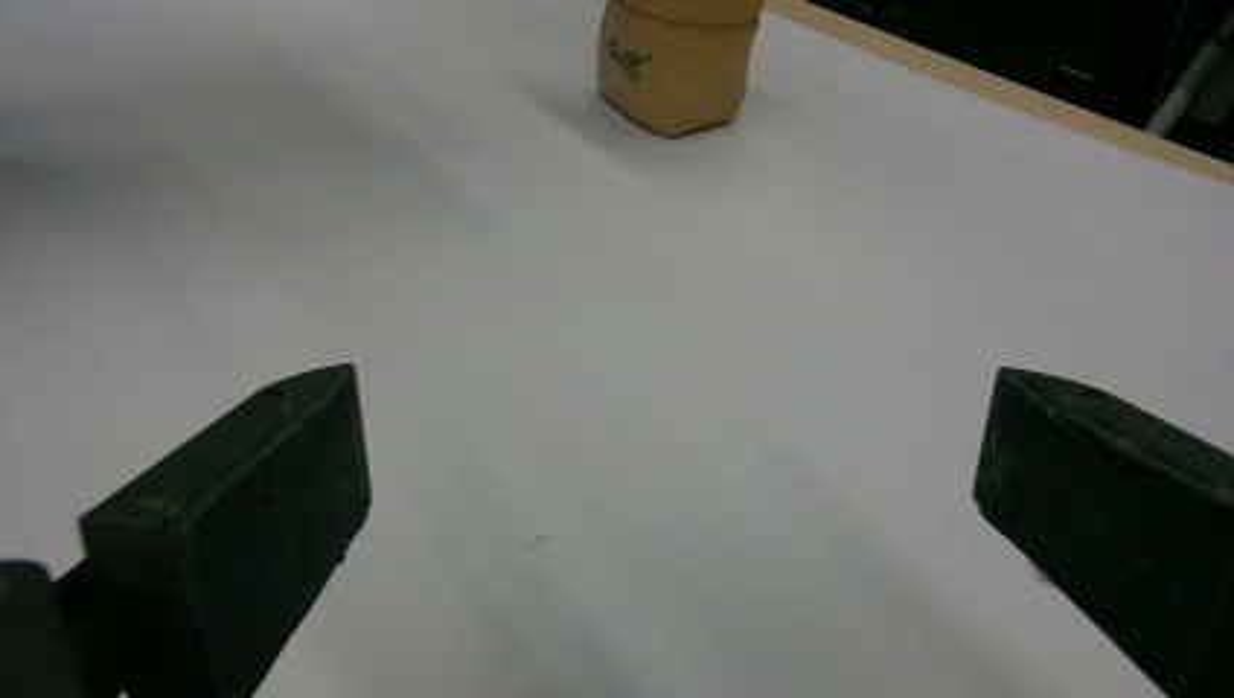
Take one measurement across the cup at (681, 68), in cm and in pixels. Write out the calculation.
Real size ~ 7.9 cm
Endpoints: (598, 68), (746, 68)
Apparent size = 746 - 598 = 148 px
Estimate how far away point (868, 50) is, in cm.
46.4
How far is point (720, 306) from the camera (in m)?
0.242
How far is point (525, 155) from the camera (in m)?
0.313
